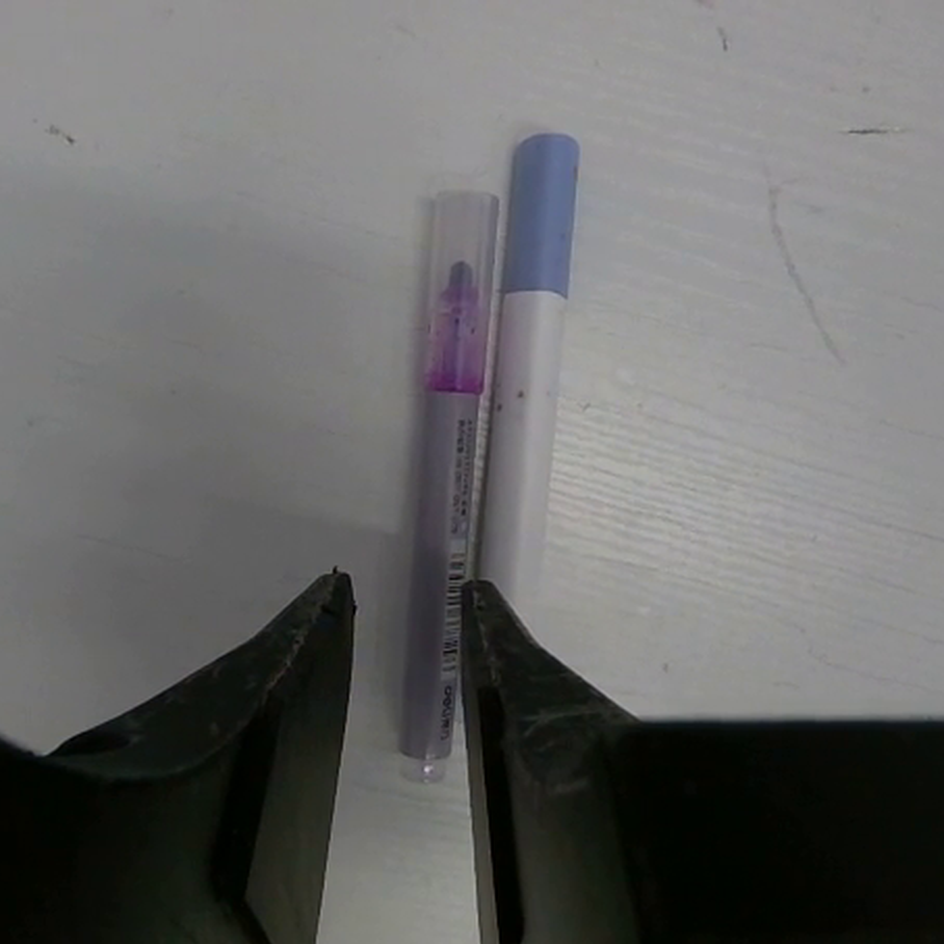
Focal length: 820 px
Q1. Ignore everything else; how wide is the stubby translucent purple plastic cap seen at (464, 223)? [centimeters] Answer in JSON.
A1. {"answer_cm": 1.3}

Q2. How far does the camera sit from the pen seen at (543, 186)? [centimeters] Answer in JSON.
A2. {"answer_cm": 16.1}

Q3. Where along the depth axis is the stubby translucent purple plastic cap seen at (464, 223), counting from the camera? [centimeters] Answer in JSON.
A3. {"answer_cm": 16.5}

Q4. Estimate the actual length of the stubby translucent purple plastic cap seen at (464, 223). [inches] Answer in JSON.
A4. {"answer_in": 1.6}

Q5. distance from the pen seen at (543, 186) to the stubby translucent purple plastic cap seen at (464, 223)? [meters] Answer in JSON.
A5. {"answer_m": 0.017}

